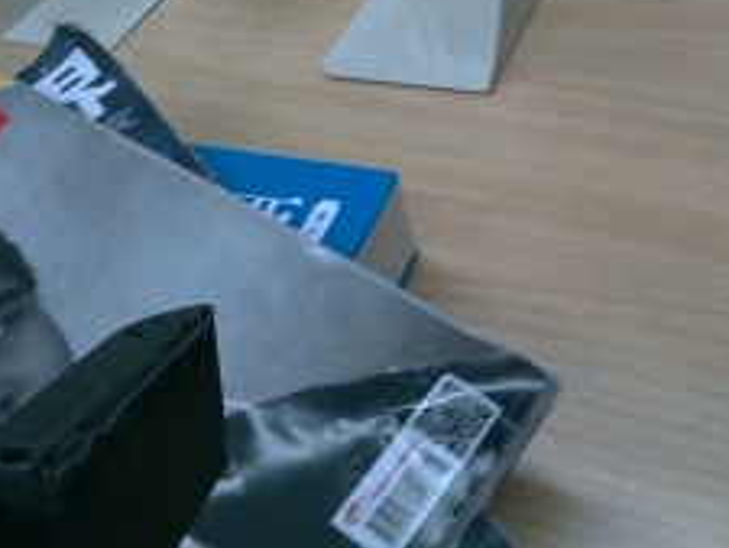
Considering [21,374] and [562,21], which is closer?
[21,374]

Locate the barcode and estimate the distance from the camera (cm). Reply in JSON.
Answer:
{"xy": [419, 468], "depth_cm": 14.0}

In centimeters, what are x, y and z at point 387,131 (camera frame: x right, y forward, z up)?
(1.0, 28.8, 5.8)

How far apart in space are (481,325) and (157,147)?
117mm

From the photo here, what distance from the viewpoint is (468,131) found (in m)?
0.27

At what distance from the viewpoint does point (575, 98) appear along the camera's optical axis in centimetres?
26.7

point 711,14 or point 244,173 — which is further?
point 711,14

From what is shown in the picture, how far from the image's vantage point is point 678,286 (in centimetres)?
20.6

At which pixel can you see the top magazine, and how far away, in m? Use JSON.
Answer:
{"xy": [270, 303], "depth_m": 0.176}

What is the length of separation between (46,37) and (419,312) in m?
0.34

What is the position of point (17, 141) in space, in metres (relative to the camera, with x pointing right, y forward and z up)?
(-0.112, 0.249, 0.043)

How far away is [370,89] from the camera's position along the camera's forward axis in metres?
0.31

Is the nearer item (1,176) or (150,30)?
(1,176)

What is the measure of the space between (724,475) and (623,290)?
63 millimetres

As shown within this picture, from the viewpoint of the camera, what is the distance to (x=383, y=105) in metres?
0.30

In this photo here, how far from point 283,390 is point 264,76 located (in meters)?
0.21

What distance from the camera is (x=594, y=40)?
0.929 feet

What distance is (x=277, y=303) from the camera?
6.90 inches

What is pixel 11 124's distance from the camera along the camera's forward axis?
256mm
